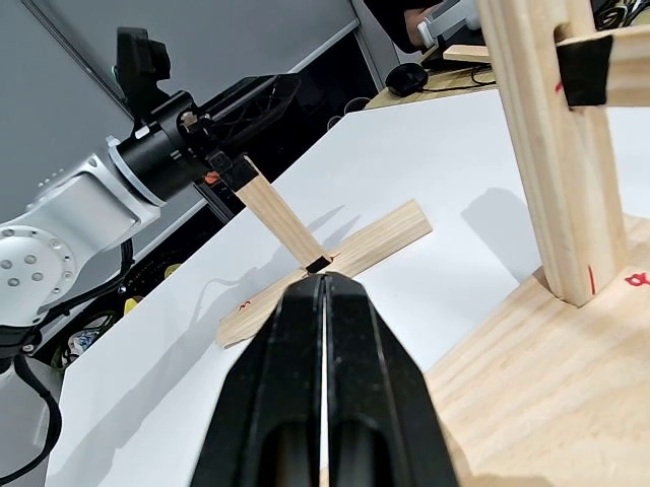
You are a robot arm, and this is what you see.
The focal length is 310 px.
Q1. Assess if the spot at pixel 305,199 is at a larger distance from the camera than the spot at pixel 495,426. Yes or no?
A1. yes

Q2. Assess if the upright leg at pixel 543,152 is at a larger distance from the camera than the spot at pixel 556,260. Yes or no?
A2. no

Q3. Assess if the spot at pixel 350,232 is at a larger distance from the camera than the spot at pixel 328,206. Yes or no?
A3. no

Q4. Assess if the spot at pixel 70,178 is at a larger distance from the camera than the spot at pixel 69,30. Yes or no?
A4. no

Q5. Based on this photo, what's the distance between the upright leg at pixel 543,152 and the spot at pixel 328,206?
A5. roughly 12 inches

